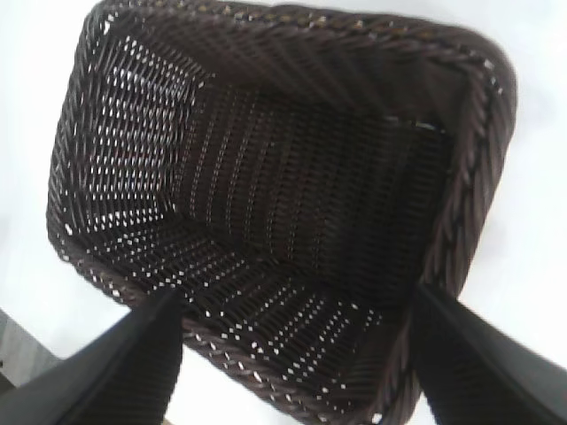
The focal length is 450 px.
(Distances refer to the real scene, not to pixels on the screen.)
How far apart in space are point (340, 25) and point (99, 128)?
8.31 inches

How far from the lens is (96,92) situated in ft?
1.086

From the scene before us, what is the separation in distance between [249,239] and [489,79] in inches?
8.68

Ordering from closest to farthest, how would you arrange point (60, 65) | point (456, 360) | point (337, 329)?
1. point (456, 360)
2. point (337, 329)
3. point (60, 65)

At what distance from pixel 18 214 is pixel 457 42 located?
1.702 ft

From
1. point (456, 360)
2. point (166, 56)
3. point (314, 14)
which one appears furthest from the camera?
point (166, 56)

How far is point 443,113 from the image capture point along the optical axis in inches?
10.11

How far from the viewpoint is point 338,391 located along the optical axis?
214 millimetres

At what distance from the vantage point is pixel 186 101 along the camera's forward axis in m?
0.383

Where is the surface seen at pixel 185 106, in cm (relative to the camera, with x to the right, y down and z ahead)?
(-8.5, -8.1, 38.3)

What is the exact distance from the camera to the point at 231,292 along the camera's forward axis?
0.968ft

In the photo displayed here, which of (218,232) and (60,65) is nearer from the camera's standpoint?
(218,232)

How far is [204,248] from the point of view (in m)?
0.350

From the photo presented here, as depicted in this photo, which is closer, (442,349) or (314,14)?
(442,349)

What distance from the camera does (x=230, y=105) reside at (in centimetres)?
37.0

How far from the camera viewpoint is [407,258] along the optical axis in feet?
0.958

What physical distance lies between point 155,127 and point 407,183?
0.206 metres

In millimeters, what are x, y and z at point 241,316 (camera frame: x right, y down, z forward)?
(-27, 68, 270)

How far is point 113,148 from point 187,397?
220 millimetres

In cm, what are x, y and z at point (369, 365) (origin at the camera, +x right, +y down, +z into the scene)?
(4.2, 8.1, 22.8)

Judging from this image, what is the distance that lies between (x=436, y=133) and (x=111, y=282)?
231mm

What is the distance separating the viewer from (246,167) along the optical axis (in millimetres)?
358

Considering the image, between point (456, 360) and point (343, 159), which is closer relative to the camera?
point (456, 360)
